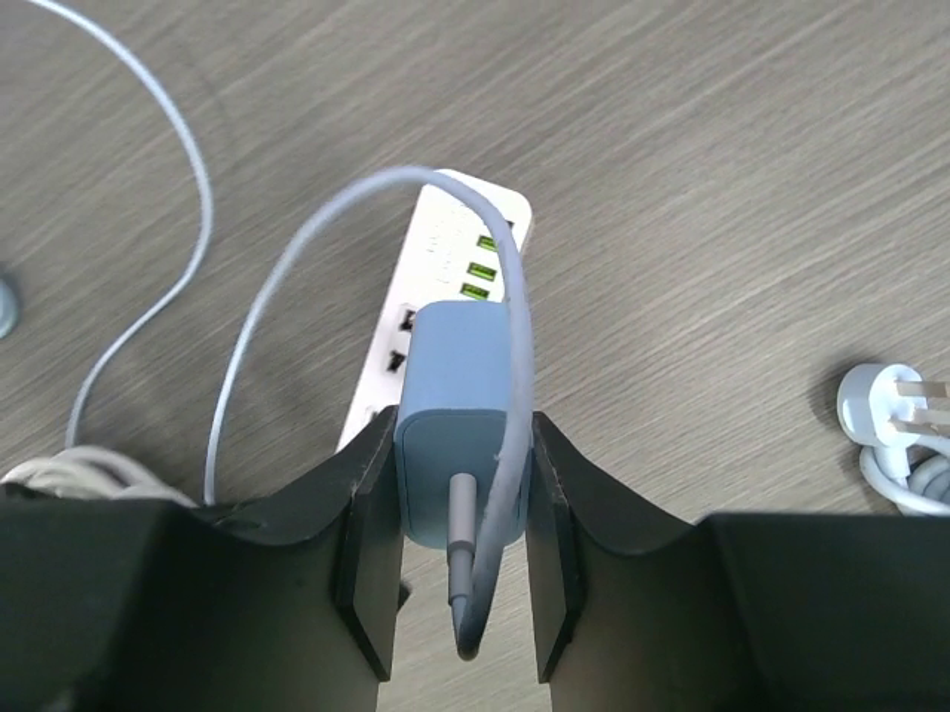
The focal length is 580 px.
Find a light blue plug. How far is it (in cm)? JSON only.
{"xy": [456, 392], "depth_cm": 12.7}
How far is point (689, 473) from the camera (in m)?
0.280
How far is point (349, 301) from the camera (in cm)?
29.2
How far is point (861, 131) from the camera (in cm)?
25.5
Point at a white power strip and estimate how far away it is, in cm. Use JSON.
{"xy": [447, 258], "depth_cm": 25.3}
